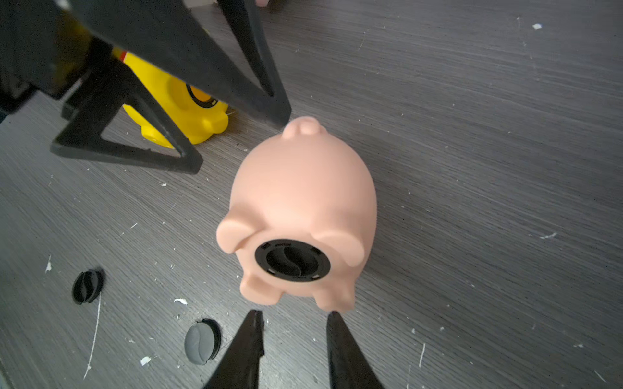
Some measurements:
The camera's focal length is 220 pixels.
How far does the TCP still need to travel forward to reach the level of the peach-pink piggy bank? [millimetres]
19 mm
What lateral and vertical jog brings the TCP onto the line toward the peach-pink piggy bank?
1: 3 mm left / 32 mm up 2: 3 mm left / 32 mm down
1
